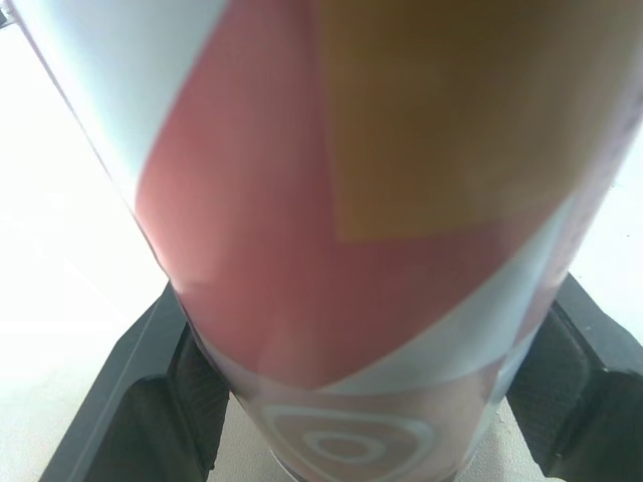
So how far away from us is the surface at 587,340 in this picture?
5.8 centimeters
Tell me the distance between the camera and the surface at 447,459.
6.7 centimeters
Quick one: depth of the surface at 559,466?
6.3 centimeters
